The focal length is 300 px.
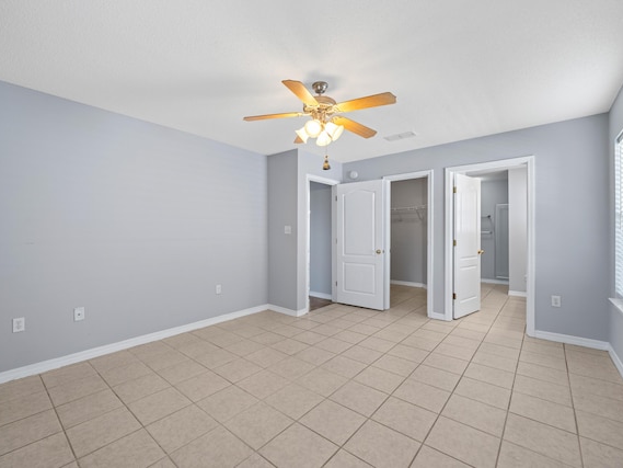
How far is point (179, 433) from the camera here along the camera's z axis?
1798 millimetres

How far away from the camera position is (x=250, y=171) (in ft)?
14.4

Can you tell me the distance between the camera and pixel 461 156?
13.0 ft

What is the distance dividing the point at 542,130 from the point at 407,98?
6.08 ft

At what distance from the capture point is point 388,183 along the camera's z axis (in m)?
4.57

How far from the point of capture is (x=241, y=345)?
10.4ft

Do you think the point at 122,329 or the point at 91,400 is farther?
the point at 122,329

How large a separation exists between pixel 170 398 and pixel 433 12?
3.01 m

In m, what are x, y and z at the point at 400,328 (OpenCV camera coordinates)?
(1.11, 1.18, 3.79)

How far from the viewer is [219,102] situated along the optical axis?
2.73 metres

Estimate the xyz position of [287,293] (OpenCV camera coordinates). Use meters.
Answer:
(-0.36, 0.87, 4.37)

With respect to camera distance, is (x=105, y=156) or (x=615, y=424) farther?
(x=105, y=156)

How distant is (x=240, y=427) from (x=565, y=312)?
3503mm

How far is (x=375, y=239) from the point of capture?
4.60m

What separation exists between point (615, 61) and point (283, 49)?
2.32 m

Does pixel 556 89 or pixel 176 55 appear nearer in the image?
pixel 176 55

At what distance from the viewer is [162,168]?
11.1 feet

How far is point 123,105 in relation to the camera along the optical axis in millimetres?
2816

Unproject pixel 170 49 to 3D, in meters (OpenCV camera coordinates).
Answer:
(-0.94, -1.22, 1.95)

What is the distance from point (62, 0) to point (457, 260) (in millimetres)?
4449

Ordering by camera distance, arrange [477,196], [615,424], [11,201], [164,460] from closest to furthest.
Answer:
1. [164,460]
2. [615,424]
3. [11,201]
4. [477,196]

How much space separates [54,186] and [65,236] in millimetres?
449

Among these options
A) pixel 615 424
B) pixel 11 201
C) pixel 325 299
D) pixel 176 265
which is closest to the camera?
pixel 615 424
